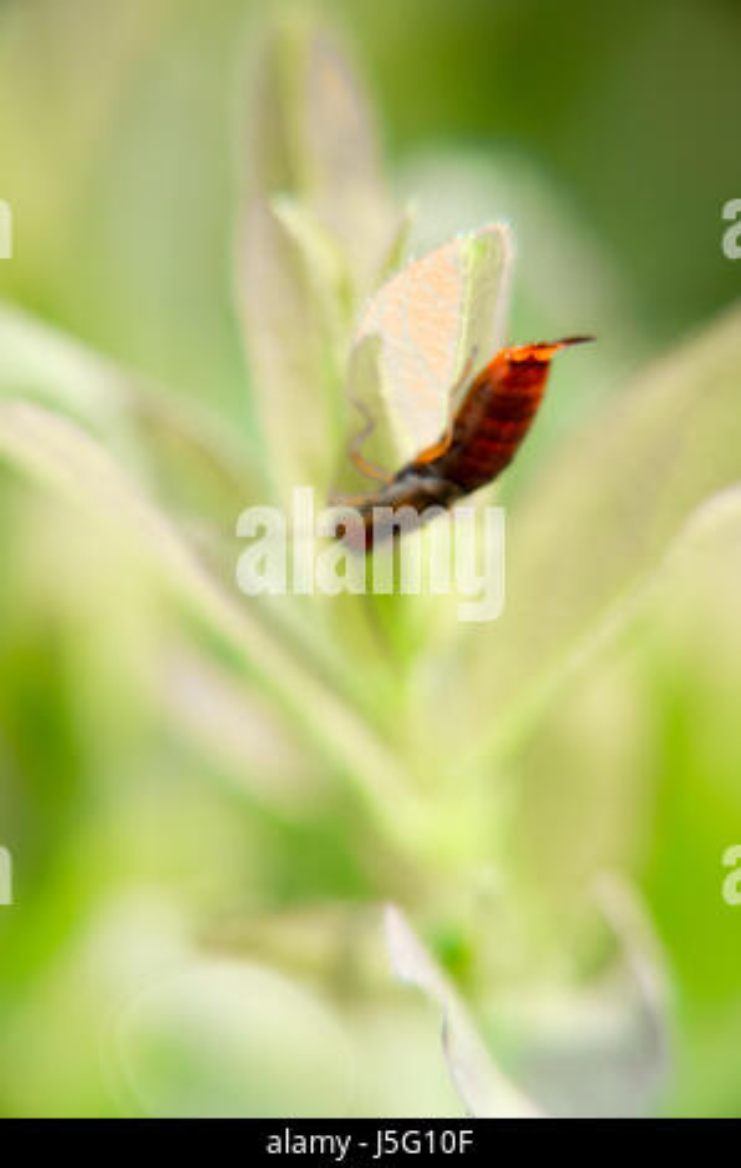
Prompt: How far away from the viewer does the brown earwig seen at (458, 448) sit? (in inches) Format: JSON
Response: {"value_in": 3.5}

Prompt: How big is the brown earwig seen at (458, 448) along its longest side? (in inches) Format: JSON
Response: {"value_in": 0.5}

